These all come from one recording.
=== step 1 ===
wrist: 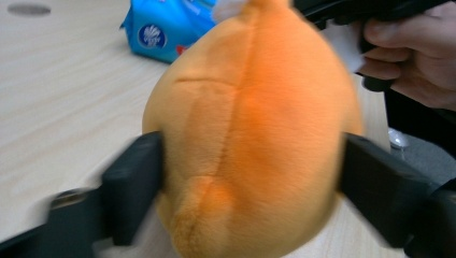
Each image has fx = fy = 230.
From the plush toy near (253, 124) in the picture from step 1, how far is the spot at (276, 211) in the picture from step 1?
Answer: I get 27 mm.
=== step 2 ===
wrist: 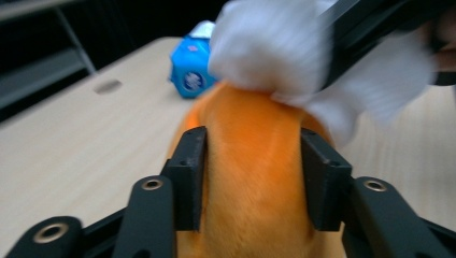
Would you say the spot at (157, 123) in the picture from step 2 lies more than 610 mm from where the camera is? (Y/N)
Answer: N.
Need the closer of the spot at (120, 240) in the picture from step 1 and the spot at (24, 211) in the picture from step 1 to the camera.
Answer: It's the spot at (120, 240) in the picture from step 1.
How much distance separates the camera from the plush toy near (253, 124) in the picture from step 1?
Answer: Approximately 72 mm.
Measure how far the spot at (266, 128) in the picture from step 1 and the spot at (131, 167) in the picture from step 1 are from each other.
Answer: That's roughly 40 mm.
